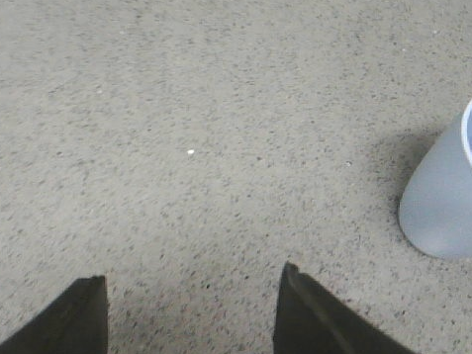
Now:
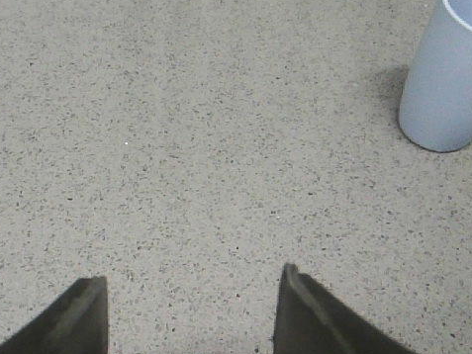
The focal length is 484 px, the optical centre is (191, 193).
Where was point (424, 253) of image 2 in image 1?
out of view
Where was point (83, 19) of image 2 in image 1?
[24, 81]
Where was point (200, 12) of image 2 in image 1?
[166, 61]
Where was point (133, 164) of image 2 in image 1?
hidden
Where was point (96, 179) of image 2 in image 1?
hidden
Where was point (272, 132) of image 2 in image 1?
[253, 243]
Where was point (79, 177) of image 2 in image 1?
hidden
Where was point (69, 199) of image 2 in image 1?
out of view
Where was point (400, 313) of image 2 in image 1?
out of view
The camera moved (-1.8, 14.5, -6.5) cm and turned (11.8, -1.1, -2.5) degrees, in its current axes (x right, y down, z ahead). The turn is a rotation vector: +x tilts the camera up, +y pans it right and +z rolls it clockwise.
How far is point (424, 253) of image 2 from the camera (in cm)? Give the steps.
In image 1: out of view, so can't triangulate
Depth ~ 31.2 cm
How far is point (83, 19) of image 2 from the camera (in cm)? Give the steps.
In image 1: (24, 81)
Lens distortion: small
Without the rotation = (24, 81) rotated by (-11.8, 1.1, 2.5) degrees = (41, 176)
Parallax in y = 176 - 19 = 157 px
Pixels from centre = 176 - 193 = -17 px
Depth = (focal length * move down - pixels from centre * move ahead) / parallax = (484 * 14.5 - (-17) * (-6.5)) / 157 = (7018 - 110.5) / 157 = 6907.5 / 157 = 44.0 cm
